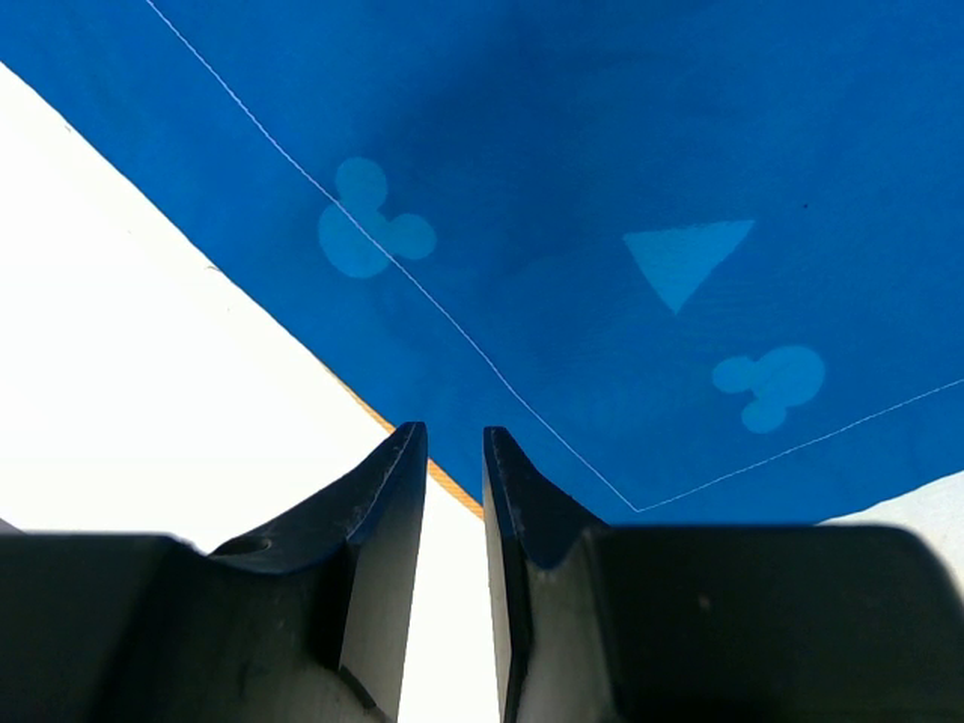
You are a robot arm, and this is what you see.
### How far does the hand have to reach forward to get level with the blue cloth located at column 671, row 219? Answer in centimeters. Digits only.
5.7

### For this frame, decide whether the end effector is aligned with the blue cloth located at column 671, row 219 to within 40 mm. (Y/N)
N

